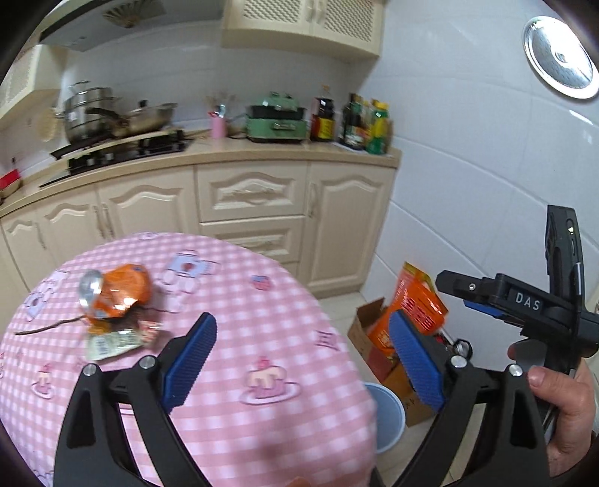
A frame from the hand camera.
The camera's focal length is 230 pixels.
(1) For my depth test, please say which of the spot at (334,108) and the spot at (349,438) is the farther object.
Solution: the spot at (334,108)
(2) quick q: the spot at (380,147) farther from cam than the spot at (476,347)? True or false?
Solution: true
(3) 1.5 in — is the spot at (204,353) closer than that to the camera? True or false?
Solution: false
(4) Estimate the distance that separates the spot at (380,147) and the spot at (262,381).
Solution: ~38.0 in
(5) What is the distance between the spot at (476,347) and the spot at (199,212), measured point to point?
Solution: ~43.4 in
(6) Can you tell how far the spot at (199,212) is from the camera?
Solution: ~30.0 in
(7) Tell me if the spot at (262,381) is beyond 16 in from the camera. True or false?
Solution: false
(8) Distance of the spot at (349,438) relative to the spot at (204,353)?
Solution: ~6.0 in
